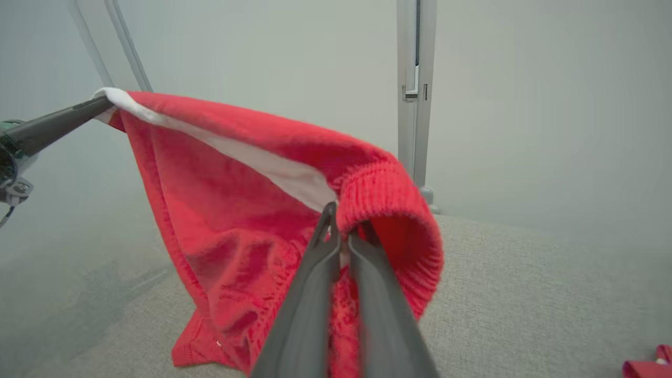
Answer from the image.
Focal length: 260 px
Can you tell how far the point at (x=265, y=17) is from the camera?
641 mm.
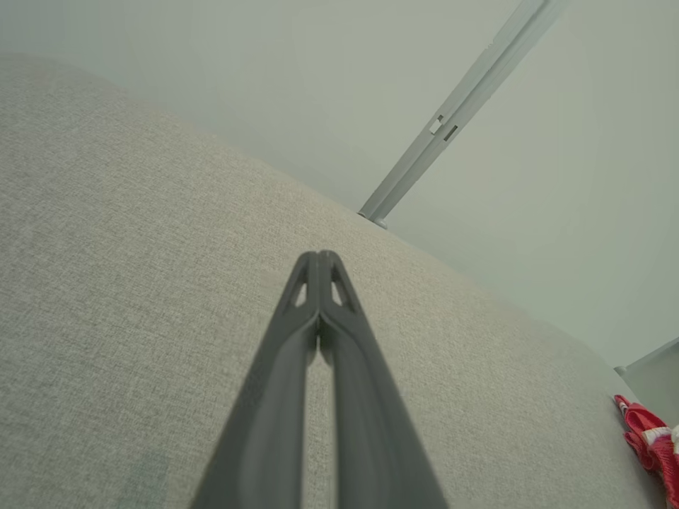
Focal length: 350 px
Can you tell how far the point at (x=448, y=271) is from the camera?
508 mm.
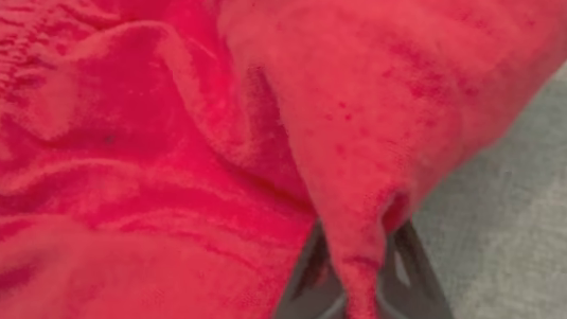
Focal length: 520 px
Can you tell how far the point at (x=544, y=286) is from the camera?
106 mm.
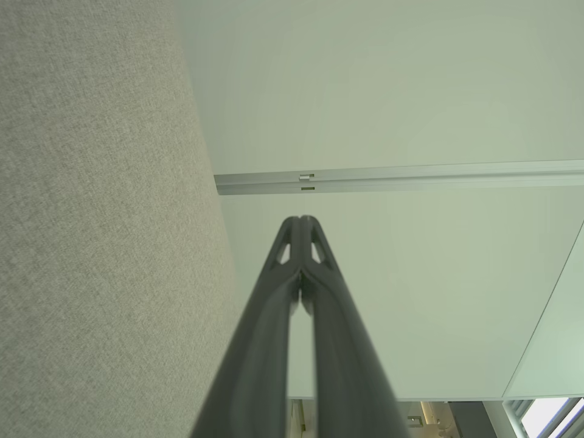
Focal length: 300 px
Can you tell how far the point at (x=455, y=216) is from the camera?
774 mm.
